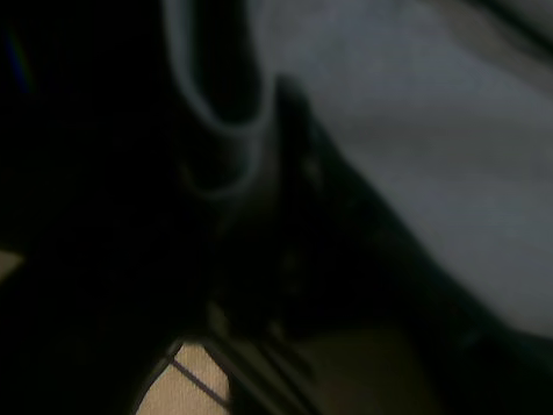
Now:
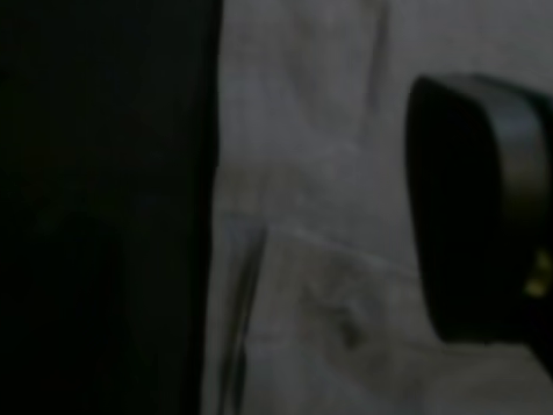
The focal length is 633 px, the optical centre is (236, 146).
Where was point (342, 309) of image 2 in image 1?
out of view
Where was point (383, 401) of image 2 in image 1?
out of view
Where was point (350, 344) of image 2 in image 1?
out of view
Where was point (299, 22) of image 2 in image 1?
out of view
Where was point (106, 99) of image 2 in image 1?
out of view
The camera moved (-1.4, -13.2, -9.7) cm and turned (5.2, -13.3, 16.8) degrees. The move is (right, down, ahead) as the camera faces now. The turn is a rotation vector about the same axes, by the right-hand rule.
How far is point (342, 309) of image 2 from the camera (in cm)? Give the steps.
Same point in image 1: out of view, so can't triangulate
Depth by eye ≈ 23.7 cm
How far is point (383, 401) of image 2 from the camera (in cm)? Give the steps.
Same point in image 1: out of view, so can't triangulate
Depth by eye ≈ 23.7 cm
